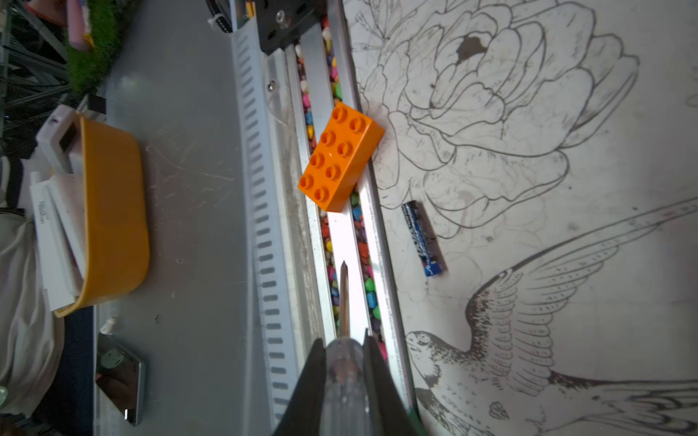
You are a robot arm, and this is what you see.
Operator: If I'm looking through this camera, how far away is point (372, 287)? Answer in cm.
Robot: I'd estimate 17.1 cm.
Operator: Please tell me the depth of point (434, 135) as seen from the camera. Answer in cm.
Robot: I'd say 15.2 cm.
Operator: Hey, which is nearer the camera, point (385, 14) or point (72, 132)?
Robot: Should be point (385, 14).
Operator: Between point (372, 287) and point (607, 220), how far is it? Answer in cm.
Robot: I get 12.4 cm.
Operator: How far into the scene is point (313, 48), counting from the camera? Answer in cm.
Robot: Looks like 20.6 cm.
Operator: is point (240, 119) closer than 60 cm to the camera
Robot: Yep.
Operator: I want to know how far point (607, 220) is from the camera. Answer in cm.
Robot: It's 11.0 cm away.
